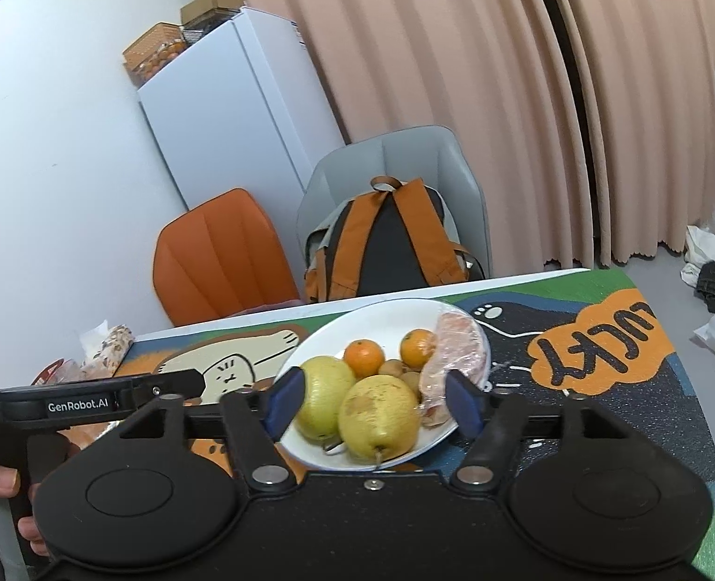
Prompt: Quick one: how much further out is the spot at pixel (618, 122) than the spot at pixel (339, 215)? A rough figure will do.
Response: Roughly 178 mm.

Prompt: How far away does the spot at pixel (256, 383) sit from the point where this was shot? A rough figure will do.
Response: Roughly 411 mm.

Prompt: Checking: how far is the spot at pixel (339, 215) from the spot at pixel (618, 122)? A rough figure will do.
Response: Roughly 1208 mm.

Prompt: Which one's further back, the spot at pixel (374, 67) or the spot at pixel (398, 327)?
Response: The spot at pixel (374, 67).

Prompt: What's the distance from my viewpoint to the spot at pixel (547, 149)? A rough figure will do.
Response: Roughly 1179 mm.

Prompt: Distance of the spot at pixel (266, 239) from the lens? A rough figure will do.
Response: Roughly 1041 mm.

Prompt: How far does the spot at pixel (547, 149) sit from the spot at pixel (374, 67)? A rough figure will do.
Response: Roughly 779 mm.

